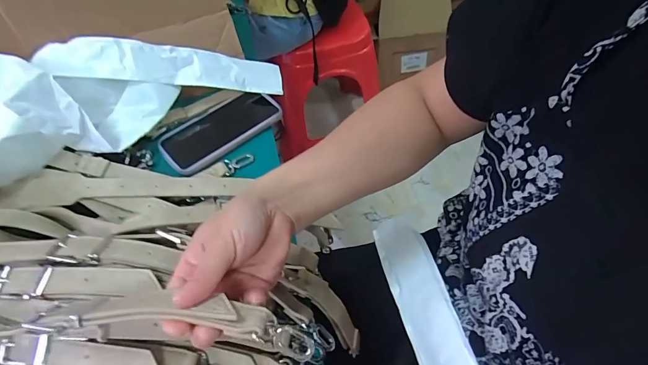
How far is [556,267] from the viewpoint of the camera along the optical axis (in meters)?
0.221

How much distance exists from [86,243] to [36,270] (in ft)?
0.159

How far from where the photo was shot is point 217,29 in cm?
58.1

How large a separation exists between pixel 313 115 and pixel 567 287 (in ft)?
4.756

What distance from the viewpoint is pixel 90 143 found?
18.53 inches

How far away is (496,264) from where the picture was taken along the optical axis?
0.259 m

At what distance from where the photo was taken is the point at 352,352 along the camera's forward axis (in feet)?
1.453

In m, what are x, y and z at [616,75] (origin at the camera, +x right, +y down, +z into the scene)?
(0.144, -0.053, 0.179)

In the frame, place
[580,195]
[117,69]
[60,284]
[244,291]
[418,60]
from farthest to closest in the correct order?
[418,60] → [117,69] → [60,284] → [244,291] → [580,195]

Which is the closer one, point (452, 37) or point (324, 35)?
point (452, 37)

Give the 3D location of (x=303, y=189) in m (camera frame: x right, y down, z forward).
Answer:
(-0.017, 0.006, 0.313)

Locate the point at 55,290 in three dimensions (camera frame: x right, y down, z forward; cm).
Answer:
(-24.1, 9.6, 32.6)

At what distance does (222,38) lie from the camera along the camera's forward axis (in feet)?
1.966

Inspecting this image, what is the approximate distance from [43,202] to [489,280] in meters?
0.483

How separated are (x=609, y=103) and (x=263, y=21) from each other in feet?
2.992

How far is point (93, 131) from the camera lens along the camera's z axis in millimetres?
459

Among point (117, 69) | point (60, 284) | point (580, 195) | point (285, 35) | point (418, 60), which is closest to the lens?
point (580, 195)

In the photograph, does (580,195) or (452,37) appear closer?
(580,195)

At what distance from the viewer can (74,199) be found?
1.405 feet

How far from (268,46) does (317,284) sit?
80.0cm

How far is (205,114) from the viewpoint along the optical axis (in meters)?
0.544

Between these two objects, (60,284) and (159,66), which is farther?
(159,66)

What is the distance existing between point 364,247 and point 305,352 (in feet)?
0.835
